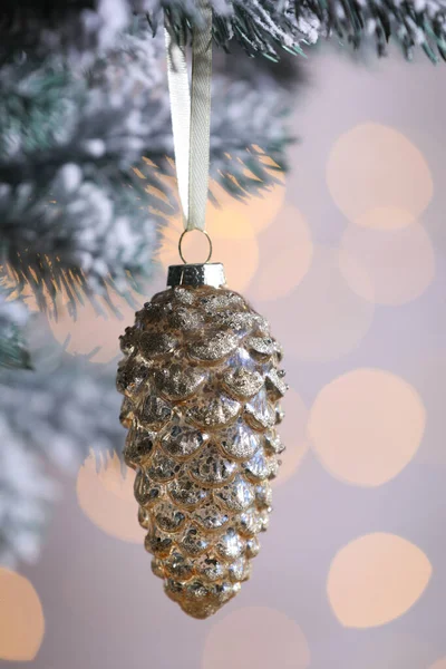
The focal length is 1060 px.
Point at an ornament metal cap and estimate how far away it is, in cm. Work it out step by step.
Pixel: (196, 274)
Edges: (167, 275), (223, 274)
Size in the image = √((223 - 167)² + (275 - 274)²) = 56 px
Actual size ≈ 1.7 cm
Depth = focal length × actual size / size in the image = 1060 × 1.7 / 56 = 32.2 cm
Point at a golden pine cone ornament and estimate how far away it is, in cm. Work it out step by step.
Pixel: (201, 434)
Edges: (197, 267), (204, 614)
Size in the image = √((204 - 197)² + (614 - 267)²) = 347 px
Actual size ≈ 10.2 cm
Depth = focal length × actual size / size in the image = 1060 × 10.2 / 347 = 31.2 cm
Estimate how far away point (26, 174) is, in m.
0.392
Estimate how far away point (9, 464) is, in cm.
33.5
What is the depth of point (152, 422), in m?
0.306
